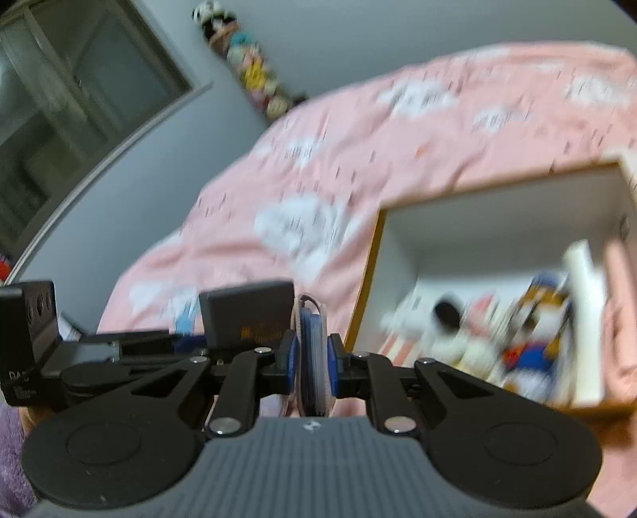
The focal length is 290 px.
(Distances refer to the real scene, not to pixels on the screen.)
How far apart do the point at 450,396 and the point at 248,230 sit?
542mm

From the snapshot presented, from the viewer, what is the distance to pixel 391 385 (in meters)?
0.076

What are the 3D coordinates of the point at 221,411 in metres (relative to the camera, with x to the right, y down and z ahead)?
(-0.021, 0.033, 0.061)

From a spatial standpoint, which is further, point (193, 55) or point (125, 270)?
point (193, 55)

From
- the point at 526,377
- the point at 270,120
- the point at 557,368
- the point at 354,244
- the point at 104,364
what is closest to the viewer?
the point at 104,364

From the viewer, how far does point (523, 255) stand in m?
0.299

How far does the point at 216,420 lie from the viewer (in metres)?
0.058

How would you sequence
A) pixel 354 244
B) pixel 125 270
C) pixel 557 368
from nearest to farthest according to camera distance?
pixel 557 368
pixel 354 244
pixel 125 270

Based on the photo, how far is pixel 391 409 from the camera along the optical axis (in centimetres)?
6.3

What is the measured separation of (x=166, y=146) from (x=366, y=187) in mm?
1506

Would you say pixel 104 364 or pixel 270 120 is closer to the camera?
pixel 104 364

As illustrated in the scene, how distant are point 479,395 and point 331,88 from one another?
236.4 centimetres

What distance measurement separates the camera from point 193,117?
166.6cm

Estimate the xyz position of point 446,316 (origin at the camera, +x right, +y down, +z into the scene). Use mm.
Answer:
(133, 48, 277)

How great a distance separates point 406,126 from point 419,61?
4.805 ft

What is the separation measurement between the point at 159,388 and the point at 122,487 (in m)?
0.043

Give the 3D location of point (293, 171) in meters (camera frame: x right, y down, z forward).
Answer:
(-0.055, -0.265, 0.788)

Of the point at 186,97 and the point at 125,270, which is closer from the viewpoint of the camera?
the point at 125,270

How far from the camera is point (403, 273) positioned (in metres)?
0.384

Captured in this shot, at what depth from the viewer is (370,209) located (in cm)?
46.5

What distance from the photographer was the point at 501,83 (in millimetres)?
627

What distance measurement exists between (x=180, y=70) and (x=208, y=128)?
516 mm

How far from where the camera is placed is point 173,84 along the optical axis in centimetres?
163.3
